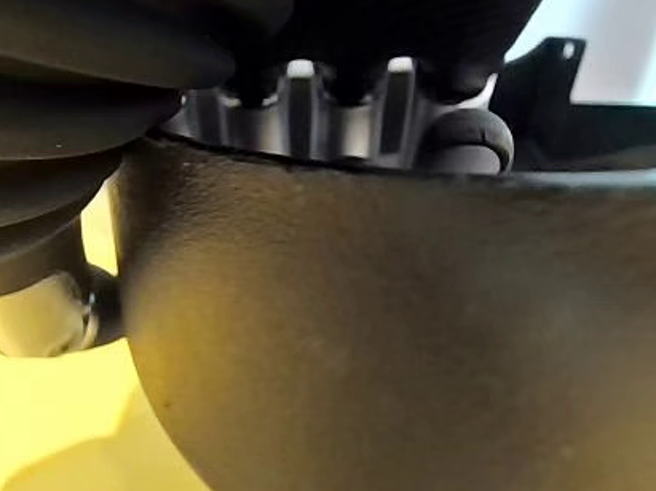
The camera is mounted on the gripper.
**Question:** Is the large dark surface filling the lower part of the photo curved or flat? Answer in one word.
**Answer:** Curved

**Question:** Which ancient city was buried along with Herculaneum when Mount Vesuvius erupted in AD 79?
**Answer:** Pompeii

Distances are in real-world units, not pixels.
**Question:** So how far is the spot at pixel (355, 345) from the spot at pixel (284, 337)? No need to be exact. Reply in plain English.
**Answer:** 1 cm or so.

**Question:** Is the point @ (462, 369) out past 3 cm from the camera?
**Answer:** yes

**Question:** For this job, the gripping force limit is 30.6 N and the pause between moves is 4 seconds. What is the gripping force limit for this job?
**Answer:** The gripping force limit is 30.6 N.

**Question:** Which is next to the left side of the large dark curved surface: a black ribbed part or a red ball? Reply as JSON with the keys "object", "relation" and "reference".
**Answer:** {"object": "black ribbed part", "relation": "next to", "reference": "large dark curved surface"}

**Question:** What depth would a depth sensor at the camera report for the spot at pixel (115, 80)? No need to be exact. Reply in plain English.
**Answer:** Somewhere near 6 cm.

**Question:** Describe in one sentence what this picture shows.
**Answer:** A close-up from a robot's wrist or gripper camera shows a large, dark, curved surface with black ribbed and metallic-looking parts around it and a yellowish area at the lower left.

